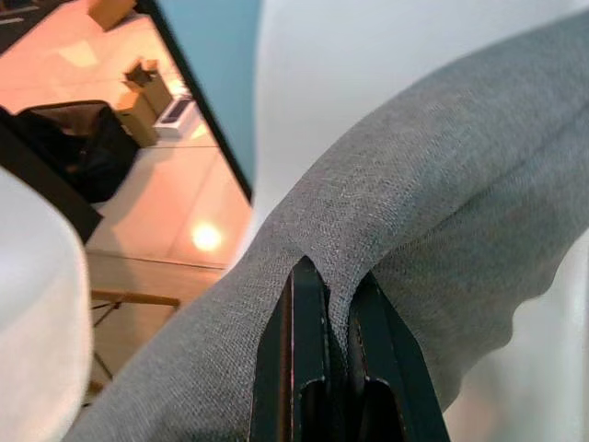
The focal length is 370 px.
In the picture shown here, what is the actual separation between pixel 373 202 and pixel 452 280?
0.149ft

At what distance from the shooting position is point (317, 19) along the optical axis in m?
0.35

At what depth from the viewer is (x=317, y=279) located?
0.288ft

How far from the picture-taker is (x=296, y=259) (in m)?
0.10

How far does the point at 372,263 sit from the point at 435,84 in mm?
77

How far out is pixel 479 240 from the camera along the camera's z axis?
0.12 m

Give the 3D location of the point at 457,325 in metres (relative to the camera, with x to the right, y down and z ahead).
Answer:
(0.054, 0.036, 0.124)

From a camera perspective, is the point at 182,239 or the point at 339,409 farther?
the point at 182,239

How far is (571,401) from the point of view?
0.34 m

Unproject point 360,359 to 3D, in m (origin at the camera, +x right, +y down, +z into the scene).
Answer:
(0.012, 0.027, 0.071)

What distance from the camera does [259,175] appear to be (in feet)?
1.65

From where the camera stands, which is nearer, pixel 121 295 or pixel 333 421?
pixel 333 421

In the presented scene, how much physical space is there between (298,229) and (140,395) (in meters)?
0.07

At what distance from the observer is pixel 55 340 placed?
60.4cm

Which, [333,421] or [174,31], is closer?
[333,421]

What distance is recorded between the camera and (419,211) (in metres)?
0.10

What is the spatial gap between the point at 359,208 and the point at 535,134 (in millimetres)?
64

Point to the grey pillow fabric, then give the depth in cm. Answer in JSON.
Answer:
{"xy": [442, 211], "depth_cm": 10.3}
